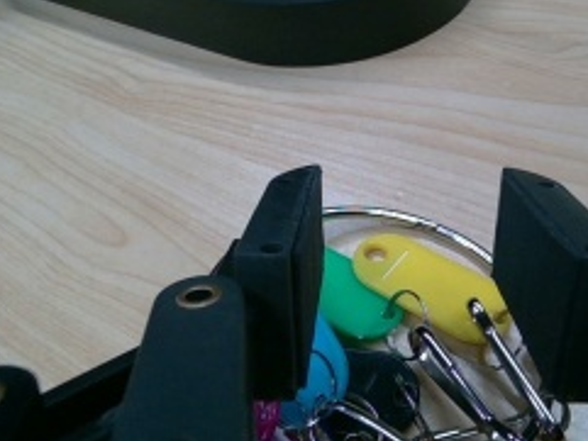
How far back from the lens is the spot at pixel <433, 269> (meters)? Approximately 0.145m.
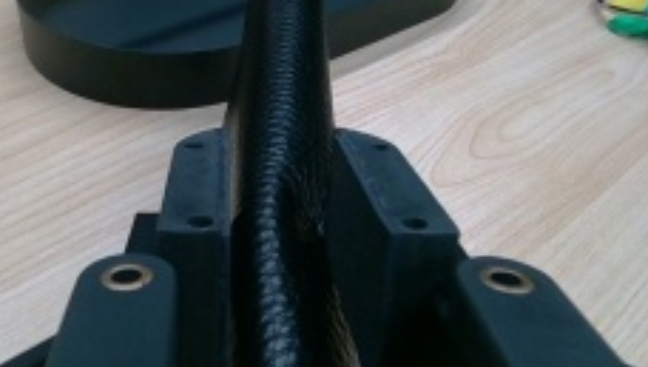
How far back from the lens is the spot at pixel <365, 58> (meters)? Approximately 0.335m.
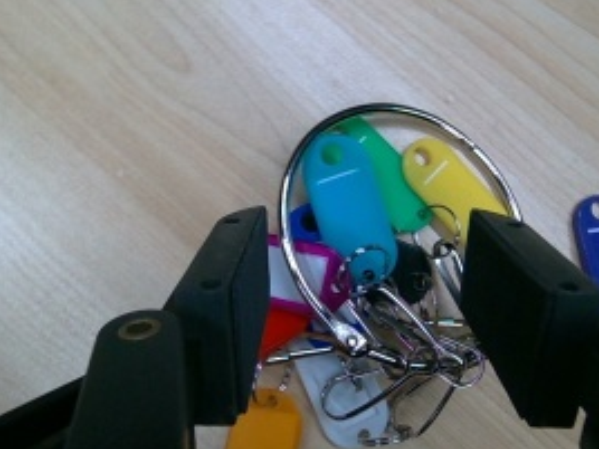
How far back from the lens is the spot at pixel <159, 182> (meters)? Approximately 0.159m.
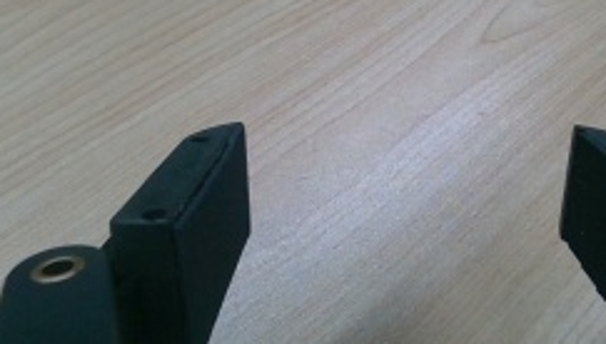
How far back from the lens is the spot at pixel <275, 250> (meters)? Approximately 0.147m.
